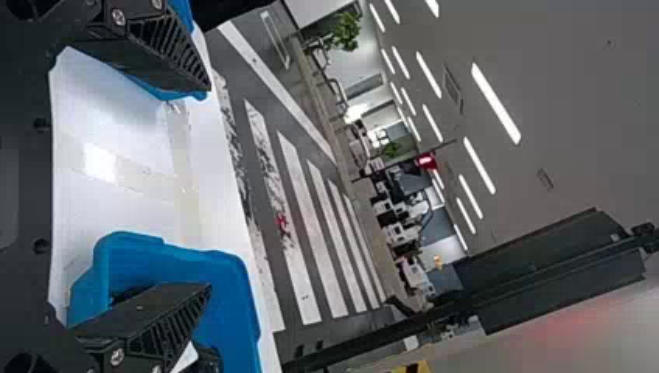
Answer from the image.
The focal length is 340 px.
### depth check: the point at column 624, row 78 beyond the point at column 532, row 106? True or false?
false

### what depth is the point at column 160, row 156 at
0.56 metres

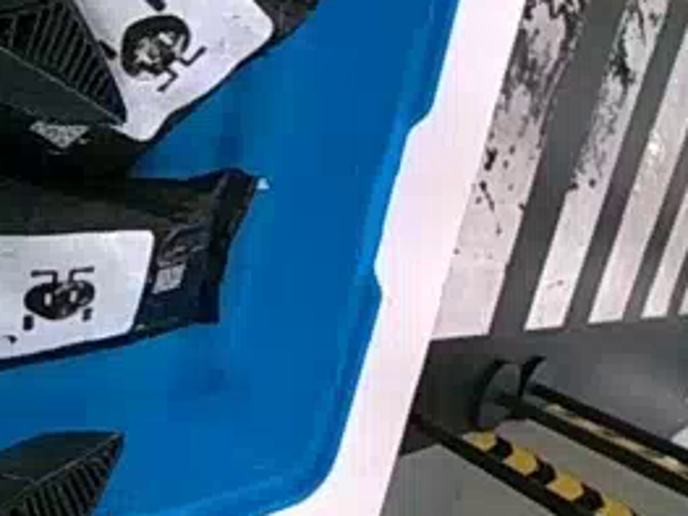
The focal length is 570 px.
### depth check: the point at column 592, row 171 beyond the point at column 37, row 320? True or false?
true

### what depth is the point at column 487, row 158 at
1.87 metres

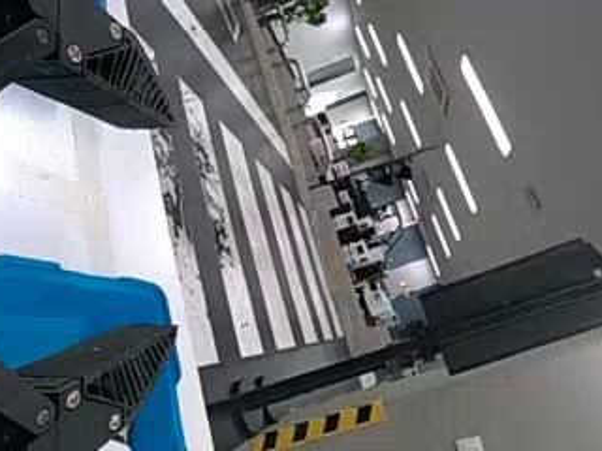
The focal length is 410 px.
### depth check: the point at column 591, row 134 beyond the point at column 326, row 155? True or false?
false

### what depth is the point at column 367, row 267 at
9.34 metres

